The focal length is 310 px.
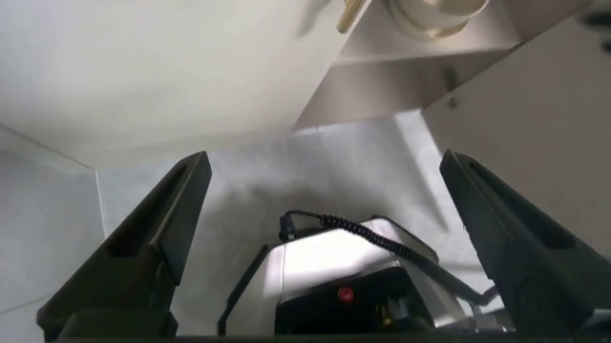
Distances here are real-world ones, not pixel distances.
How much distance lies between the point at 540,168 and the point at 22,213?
2.822 feet

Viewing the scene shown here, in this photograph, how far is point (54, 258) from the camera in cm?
50.3

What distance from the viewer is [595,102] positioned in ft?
1.52

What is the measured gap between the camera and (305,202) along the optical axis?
2.753 feet

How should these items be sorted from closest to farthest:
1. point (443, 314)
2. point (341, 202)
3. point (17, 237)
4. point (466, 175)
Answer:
point (466, 175), point (17, 237), point (443, 314), point (341, 202)

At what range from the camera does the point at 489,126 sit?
656 mm

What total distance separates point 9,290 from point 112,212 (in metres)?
0.31

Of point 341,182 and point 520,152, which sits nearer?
point 520,152

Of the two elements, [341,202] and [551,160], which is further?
[341,202]

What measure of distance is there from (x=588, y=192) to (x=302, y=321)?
0.53m

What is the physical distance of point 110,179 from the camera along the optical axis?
27.51 inches

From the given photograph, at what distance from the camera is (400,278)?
60.5 cm

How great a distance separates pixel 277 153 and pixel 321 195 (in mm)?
166

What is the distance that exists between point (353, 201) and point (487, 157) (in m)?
0.35

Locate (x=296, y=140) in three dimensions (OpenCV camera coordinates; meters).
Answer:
(-0.024, -0.096, 0.845)

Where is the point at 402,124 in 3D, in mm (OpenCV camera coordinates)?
(298, -158, 954)

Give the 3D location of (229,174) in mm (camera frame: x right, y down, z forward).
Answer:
(-190, -3, 782)

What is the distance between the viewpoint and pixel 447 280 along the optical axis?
61.7 centimetres

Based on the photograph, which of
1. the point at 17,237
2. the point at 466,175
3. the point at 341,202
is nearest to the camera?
the point at 466,175

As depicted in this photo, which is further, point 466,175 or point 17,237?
point 17,237

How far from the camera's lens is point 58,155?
52.2 centimetres

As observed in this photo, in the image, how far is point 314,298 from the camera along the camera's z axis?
1.826 feet

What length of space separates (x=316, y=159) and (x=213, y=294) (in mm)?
434
